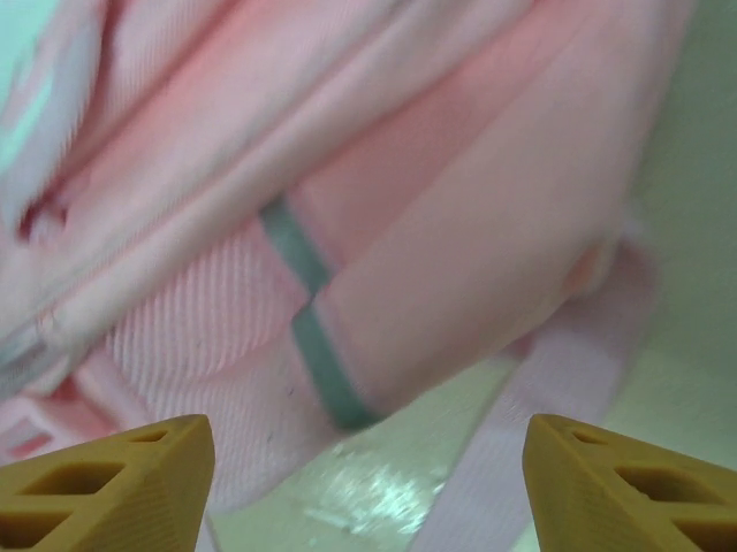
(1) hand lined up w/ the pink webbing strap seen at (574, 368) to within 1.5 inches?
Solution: No
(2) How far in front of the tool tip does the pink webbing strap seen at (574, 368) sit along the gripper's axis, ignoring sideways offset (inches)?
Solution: 1.4 inches
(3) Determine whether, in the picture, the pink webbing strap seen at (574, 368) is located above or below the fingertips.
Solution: Above
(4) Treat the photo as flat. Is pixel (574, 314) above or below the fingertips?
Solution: Above
